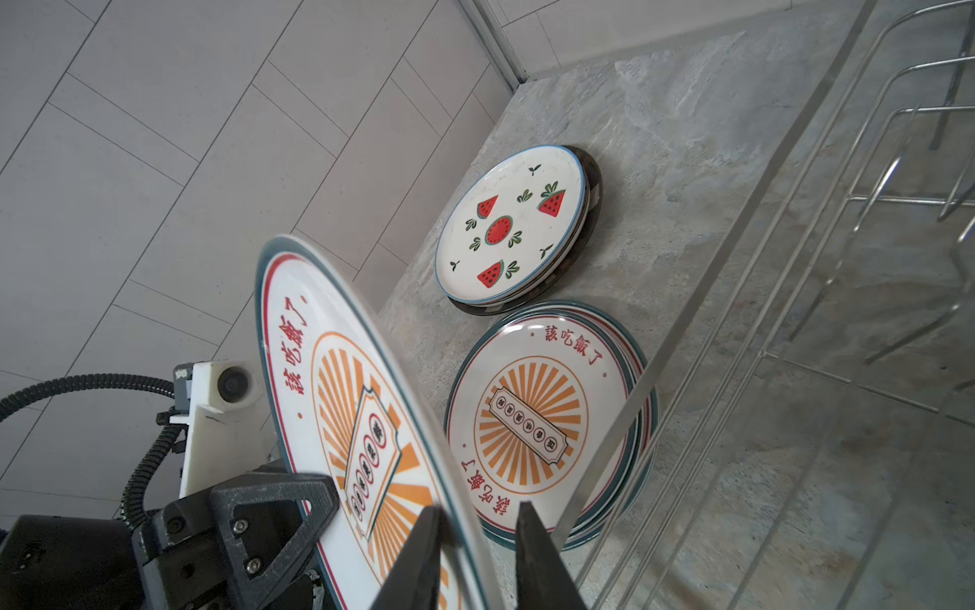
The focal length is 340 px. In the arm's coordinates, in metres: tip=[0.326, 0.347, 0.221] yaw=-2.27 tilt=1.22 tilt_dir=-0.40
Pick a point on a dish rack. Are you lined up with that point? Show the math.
Dish rack: pixel (807, 498)
Going straight down, the gripper lands at: (659, 567)
Gap right in the picture ≈ 0.087 m
Gap up in the picture ≈ 0.026 m
Picture right, in the arm's axes = (cos(yaw), sin(yaw)) = (cos(-2.27), sin(-2.27)) = (-0.644, -0.765)
Picture up, in the arm's axes = (-sin(yaw), cos(yaw)) = (0.765, -0.644)
Move = gap right × picture right + gap up × picture up = 0.087 × (-0.644, -0.765) + 0.026 × (0.765, -0.644) = (-0.036, -0.083) m
Target = tip + move = (0.326, 0.347) + (-0.036, -0.083) = (0.290, 0.264) m
Distance to move = √((-0.036)² + (-0.083)²) = 0.090 m
Lined up (within 0.02 m)? 0.090 ≥ 0.02, so no
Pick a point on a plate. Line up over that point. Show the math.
Plate: pixel (512, 221)
Going straight down, the gripper lands at: (659, 567)
Gap right in the picture ≈ -0.050 m
Gap up in the picture ≈ 0.327 m
Picture right, in the arm's axes = (cos(yaw), sin(yaw)) = (cos(-2.27), sin(-2.27)) = (-0.644, -0.765)
Picture up, in the arm's axes = (-sin(yaw), cos(yaw)) = (0.765, -0.644)
Move = gap right × picture right + gap up × picture up = -0.050 × (-0.644, -0.765) + 0.327 × (0.765, -0.644) = (0.282, -0.172) m
Target = tip + move = (0.326, 0.347) + (0.282, -0.172) = (0.608, 0.175) m
Distance to move = √(0.282² + (-0.172)²) = 0.330 m
Lined up before the move (within 0.02 m)? 0.330 ≥ 0.02, so no
